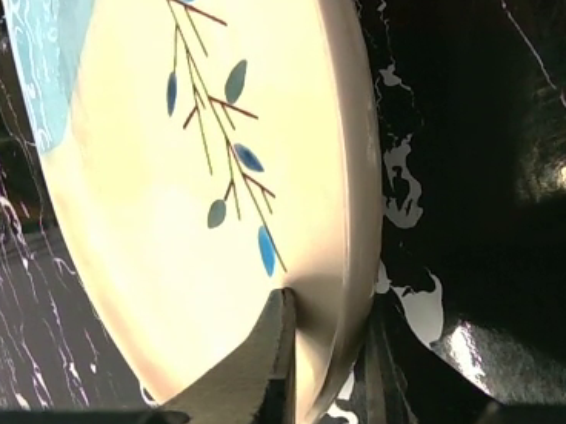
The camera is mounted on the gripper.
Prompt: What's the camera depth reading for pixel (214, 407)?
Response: 79 mm

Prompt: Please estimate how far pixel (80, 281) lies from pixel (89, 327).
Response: 26 mm

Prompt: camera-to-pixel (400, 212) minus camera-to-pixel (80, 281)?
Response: -166 mm

